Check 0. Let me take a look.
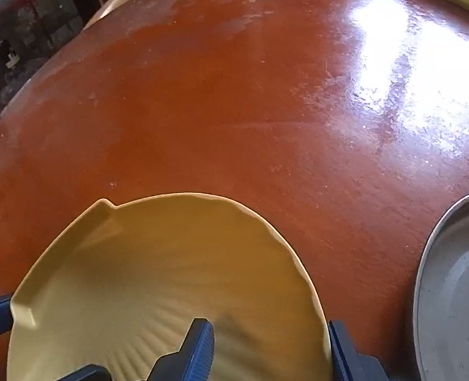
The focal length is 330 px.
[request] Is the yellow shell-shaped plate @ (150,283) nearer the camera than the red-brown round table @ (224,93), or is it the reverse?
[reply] yellow shell-shaped plate
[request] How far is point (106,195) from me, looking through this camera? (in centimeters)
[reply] 19
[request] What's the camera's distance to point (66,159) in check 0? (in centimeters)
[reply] 21
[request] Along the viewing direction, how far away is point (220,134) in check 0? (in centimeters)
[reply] 20
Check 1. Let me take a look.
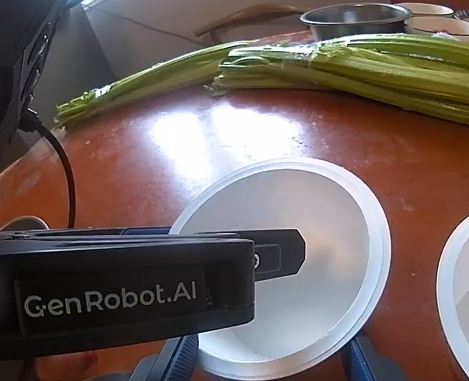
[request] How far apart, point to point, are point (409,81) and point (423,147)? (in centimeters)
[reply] 7
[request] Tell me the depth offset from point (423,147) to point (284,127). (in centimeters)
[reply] 8
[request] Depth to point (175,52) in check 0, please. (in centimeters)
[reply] 26
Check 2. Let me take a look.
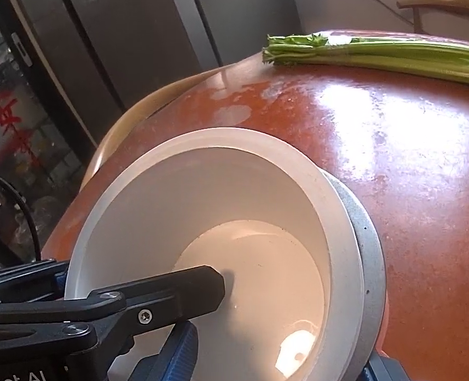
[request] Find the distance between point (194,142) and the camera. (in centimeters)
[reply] 11
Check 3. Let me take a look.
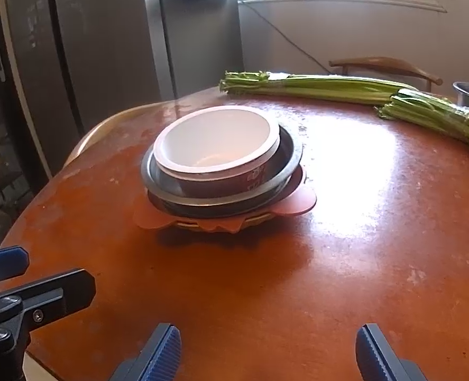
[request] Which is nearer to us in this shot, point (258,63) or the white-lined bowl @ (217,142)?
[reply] white-lined bowl @ (217,142)
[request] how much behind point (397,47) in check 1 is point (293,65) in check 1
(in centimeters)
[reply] 7
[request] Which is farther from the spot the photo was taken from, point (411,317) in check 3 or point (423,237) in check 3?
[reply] point (423,237) in check 3
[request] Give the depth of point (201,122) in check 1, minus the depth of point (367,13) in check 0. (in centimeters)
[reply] 12
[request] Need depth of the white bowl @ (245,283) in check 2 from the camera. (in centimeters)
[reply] 12
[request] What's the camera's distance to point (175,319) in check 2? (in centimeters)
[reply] 11
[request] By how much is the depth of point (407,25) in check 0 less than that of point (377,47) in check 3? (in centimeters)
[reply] 97
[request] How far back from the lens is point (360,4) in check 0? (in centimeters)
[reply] 29
